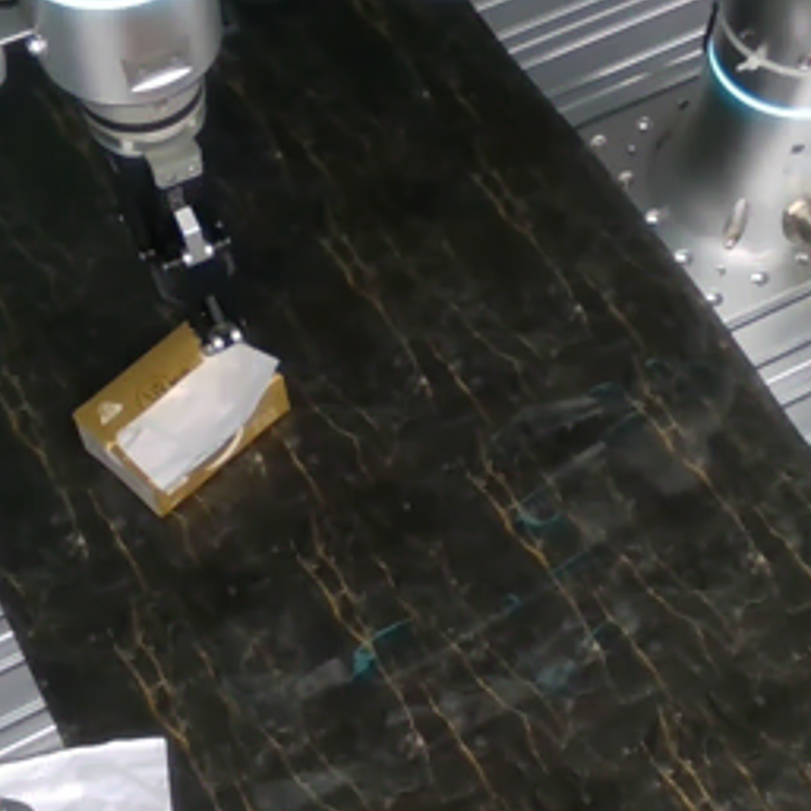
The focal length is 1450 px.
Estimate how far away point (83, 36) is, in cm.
70.4
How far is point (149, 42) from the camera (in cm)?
70.8
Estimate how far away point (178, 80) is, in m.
0.740
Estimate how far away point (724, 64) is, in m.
1.087
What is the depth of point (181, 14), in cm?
70.7
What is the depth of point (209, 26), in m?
0.738
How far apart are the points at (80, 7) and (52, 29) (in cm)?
2.0
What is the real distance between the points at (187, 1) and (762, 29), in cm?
48.6
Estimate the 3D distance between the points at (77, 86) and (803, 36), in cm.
53.1
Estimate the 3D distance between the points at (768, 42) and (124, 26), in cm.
52.2
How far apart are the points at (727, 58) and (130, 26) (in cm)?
53.7
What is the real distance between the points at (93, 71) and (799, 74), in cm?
54.8
